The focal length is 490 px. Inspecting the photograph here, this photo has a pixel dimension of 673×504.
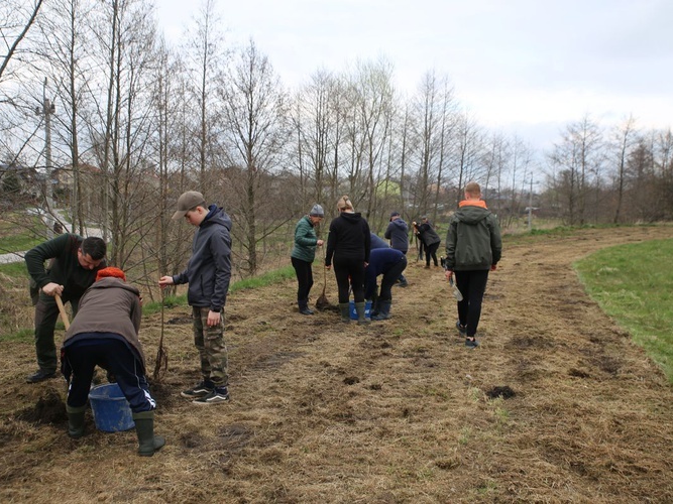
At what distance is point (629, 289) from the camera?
1066 cm

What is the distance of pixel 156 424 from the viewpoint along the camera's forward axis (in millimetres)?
3950

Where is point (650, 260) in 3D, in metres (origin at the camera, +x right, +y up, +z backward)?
(9.41, -0.26, -14.76)

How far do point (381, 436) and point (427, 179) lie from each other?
74.8 feet

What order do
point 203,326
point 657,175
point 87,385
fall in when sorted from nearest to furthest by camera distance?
point 87,385 → point 203,326 → point 657,175

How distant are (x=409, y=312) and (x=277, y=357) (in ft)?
10.6

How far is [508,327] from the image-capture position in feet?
24.2

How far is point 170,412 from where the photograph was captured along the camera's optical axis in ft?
13.7

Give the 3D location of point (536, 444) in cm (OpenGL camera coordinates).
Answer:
(148, -142, -363)

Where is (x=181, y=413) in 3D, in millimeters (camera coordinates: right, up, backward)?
(-1337, -1392, -4163)

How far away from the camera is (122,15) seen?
10.8 meters

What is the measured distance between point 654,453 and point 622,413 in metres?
0.67

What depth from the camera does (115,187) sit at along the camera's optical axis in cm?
1071

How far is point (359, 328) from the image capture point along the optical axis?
7331 millimetres

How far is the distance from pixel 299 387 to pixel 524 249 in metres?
18.7

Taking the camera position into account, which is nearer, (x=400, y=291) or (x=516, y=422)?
(x=516, y=422)

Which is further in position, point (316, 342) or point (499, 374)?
point (316, 342)

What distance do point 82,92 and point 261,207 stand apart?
8.44 meters

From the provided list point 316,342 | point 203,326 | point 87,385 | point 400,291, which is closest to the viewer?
point 87,385

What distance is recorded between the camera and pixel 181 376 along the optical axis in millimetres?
5123

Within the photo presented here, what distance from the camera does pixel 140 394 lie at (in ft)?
11.4

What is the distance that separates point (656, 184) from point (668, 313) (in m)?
35.5

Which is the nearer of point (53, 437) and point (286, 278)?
point (53, 437)
